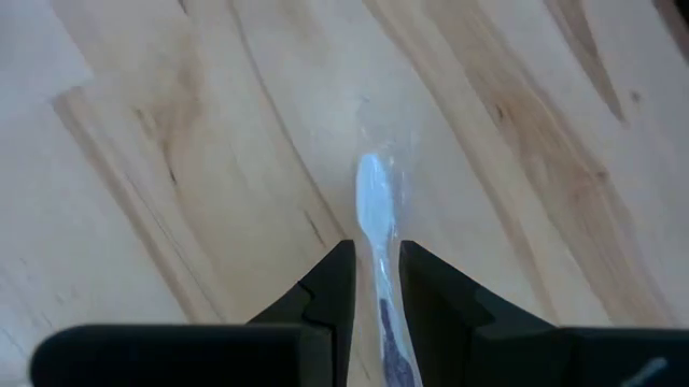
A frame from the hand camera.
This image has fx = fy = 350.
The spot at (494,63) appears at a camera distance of 14.6 cm.
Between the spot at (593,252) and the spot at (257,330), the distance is 16.1 cm.
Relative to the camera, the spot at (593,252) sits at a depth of 14.7 cm.
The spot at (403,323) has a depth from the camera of 14.4 cm.
